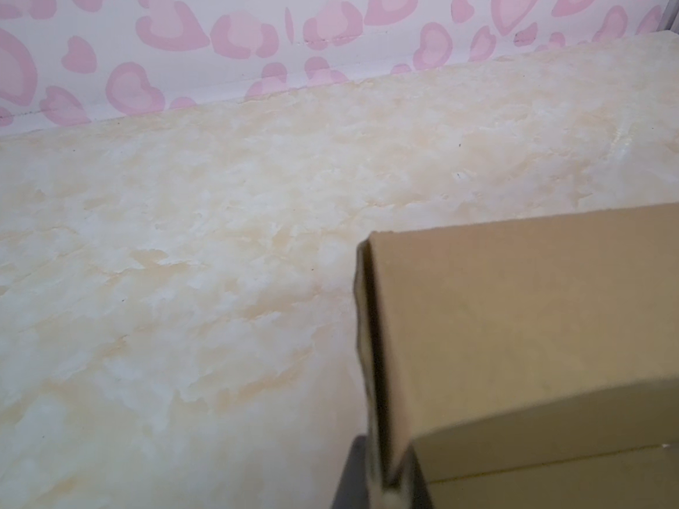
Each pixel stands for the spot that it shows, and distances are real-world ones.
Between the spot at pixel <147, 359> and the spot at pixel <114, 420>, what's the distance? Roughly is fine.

Roughly 3 cm

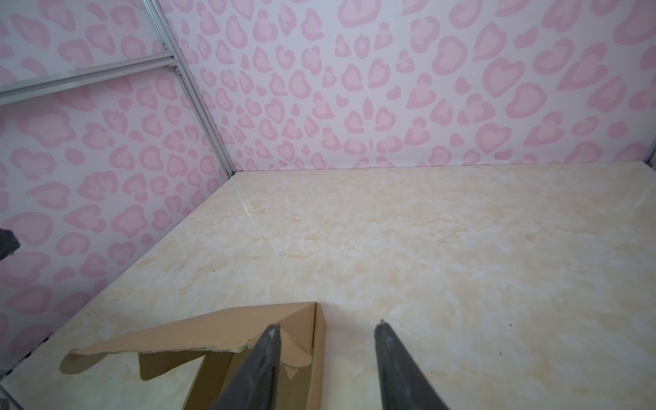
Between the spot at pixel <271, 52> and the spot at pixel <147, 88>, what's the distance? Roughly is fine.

Roughly 39 cm

